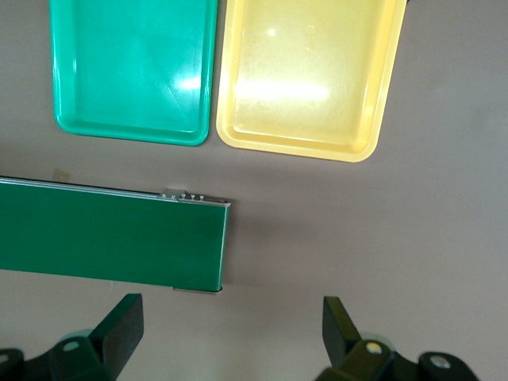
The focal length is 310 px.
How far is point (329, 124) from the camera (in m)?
0.521
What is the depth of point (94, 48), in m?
0.496
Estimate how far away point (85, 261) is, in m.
0.502
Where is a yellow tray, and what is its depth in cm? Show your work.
Pixel: (305, 73)
Opposite edges: (221, 66), (389, 81)
Span in the image = sqrt((389 - 221)^2 + (81 - 66)^2) = 169 px
Actual span: about 26.5 cm
Distance = focal length * actual span / span in the image = 310 * 26.5 / 169 = 48.6 cm
